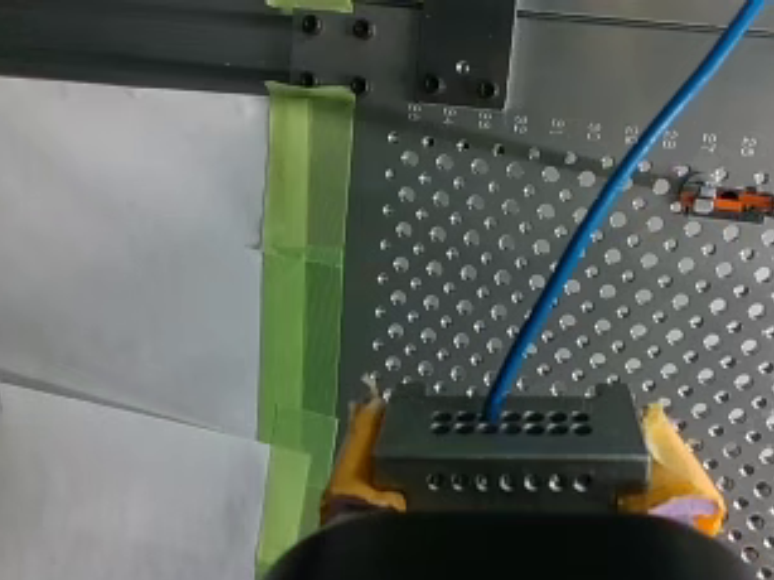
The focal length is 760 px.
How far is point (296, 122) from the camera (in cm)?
43.2
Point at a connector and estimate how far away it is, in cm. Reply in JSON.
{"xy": [742, 203], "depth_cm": 25.1}
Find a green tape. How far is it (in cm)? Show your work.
Position in the image: (303, 253)
Edges: (261, 330), (339, 334)
Span in the image = √((339 - 261)² + (334 - 330)²) = 78 px
Actual span ≈ 4.9 cm
Depth = focal length · actual span / span in the image = 760 · 4.9 / 78 = 47.7 cm
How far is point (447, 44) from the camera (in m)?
0.407
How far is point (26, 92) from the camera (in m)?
0.462
